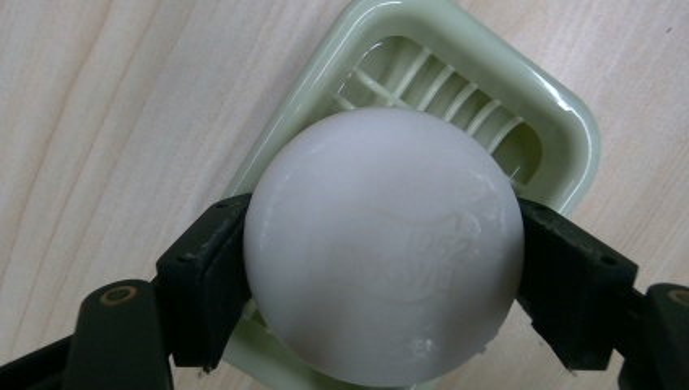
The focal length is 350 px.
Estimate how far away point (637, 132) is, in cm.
12.9
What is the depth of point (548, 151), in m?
0.11
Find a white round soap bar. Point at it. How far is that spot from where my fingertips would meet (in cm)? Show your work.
Where the fingertips would meet: at (374, 218), depth ~ 11.4 cm
White round soap bar: at (384, 234), depth ~ 7.2 cm
Forward = object depth - fingertip depth = 7.2 - 11.4 = -4.2 cm
Right of the fingertips ~ -0.1 cm
Down from the fingertips ~ 0.1 cm
Straight-line distance = sqrt(forward**2 + right**2 + down**2) = sqrt((-4.2)**2 + (-0.1)**2 + 0.1**2) = 4.2 cm
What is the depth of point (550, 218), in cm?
8.2
